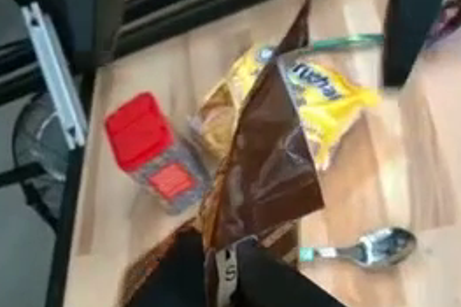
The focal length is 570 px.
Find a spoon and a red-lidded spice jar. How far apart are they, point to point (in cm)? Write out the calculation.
Spoon: pixel (386, 246), depth ≈ 36.6 cm
Red-lidded spice jar: pixel (156, 158), depth ≈ 42.5 cm
Gap in the image plane ≈ 15.9 cm
Depth gap = 42.5 - 36.6 = 5.9 cm
Straight-line distance = √(gap in the image plane² + depth gap²) = √(15.9² + 5.9²) = 17.0 cm
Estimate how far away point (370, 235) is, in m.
0.379
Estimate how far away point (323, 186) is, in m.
0.424
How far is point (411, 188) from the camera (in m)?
0.390
